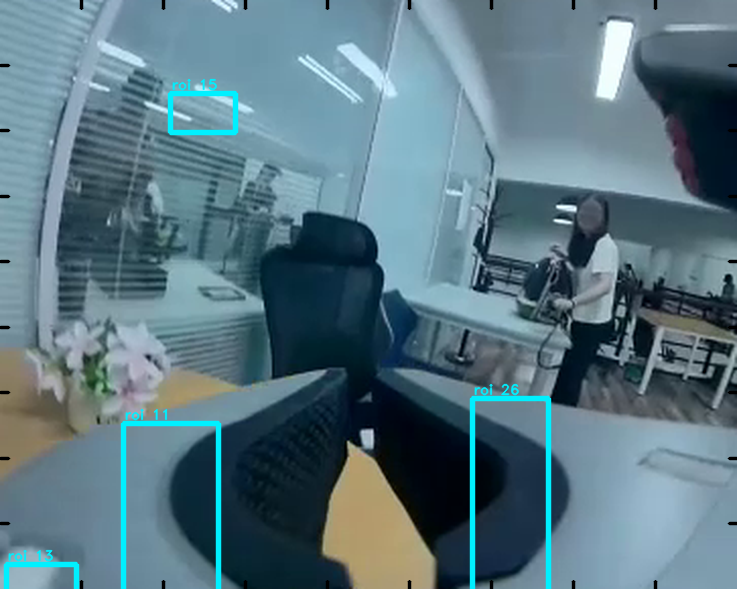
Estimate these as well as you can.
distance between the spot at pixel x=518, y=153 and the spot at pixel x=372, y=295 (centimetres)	376
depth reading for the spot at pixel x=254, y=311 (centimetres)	104
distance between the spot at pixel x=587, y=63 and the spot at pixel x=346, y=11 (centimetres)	343
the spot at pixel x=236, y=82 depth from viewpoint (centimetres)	67
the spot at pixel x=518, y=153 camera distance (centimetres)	372
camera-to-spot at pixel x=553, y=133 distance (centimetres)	341
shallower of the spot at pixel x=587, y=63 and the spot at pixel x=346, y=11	spot at pixel x=346, y=11
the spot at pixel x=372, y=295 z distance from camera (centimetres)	126
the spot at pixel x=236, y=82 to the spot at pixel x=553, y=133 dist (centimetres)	428
